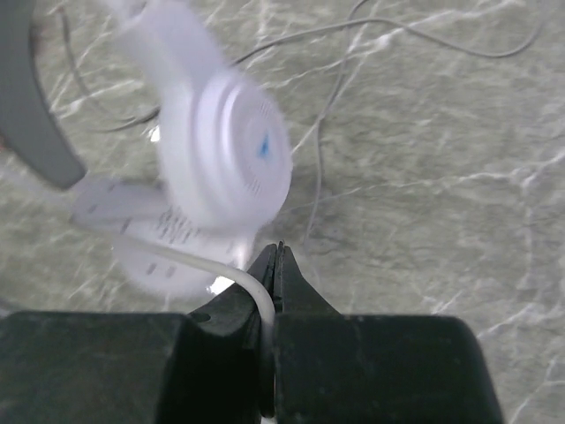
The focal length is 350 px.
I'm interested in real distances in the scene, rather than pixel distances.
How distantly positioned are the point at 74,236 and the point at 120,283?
0.086 metres

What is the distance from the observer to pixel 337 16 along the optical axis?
1.303 ft

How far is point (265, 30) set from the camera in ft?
1.337

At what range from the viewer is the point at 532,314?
0.353m

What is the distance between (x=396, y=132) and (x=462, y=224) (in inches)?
4.75

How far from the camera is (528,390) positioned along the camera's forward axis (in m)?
0.350

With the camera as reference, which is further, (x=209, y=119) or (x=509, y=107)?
(x=509, y=107)

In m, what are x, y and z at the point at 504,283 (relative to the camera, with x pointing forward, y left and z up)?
(0.358, -0.224, -0.077)

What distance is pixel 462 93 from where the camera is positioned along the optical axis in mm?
374

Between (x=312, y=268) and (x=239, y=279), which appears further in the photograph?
(x=312, y=268)

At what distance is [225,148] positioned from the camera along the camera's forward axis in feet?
0.523

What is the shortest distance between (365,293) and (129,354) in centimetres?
36.7

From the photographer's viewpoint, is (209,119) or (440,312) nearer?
(209,119)

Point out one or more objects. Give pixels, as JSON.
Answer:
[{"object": "thin pale cable", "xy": [212, 269]}]

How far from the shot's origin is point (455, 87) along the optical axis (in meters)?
0.375

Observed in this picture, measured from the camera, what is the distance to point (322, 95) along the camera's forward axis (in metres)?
0.394

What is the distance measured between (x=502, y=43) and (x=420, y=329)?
17.56 inches

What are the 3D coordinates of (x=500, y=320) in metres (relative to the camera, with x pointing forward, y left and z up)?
(0.357, -0.219, -0.114)
